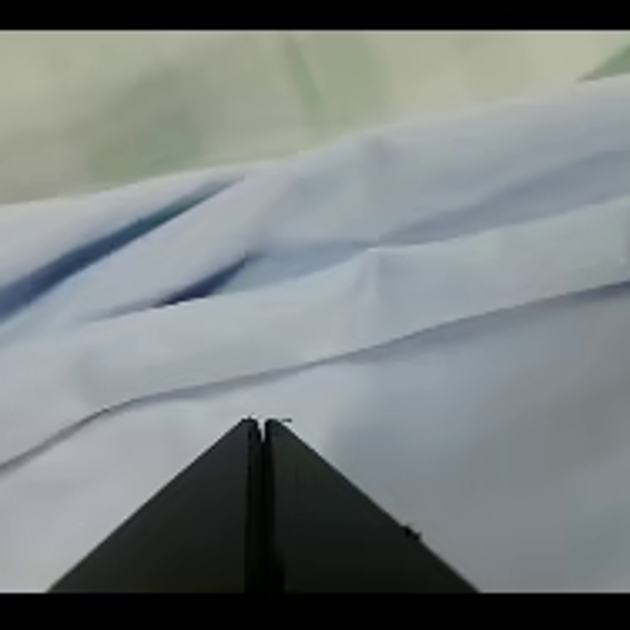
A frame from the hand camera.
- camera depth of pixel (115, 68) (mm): 247
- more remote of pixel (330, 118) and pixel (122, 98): pixel (330, 118)
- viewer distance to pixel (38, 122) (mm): 235
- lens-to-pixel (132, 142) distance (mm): 252
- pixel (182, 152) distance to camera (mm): 262
